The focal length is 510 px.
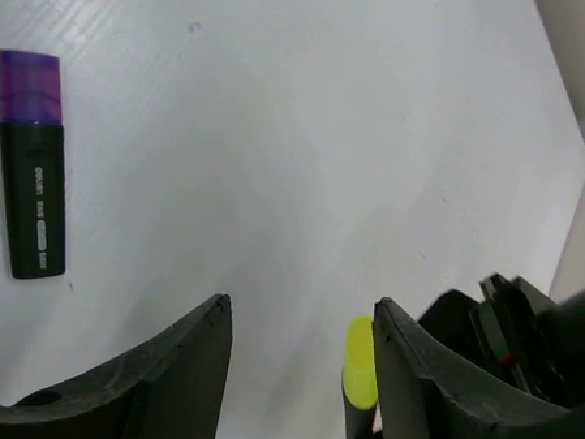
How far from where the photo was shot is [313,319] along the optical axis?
0.391 m

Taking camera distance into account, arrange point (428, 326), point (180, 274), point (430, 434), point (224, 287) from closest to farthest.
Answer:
point (430, 434) < point (428, 326) < point (180, 274) < point (224, 287)

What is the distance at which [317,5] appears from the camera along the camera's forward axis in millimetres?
374

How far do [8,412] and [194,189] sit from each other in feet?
0.825

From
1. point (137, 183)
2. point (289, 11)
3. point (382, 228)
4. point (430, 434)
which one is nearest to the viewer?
point (430, 434)

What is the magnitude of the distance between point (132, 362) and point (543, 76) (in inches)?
27.27

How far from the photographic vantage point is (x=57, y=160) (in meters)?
0.250

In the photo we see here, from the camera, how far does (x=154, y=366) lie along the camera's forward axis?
3.61 inches

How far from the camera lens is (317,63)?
37.7 centimetres

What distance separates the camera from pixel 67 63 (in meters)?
0.263

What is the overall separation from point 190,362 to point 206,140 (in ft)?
0.751

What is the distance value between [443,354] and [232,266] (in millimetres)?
251

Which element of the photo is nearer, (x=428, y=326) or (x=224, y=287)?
(x=428, y=326)

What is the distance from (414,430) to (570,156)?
30.30 inches

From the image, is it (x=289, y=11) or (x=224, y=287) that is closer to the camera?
(x=224, y=287)

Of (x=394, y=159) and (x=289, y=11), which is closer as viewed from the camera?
(x=289, y=11)

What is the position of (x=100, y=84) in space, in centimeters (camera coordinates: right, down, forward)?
(-10.0, -7.1, 27.5)

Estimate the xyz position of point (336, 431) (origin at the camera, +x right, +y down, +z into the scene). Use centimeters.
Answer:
(3.7, 17.8, 41.8)

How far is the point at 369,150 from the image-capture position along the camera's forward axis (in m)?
0.423

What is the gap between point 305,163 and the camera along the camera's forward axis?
14.81 inches

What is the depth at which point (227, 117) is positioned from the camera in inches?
12.93

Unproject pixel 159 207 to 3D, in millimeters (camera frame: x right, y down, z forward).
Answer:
(-76, -6, 300)

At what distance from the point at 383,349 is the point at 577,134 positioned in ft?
2.499
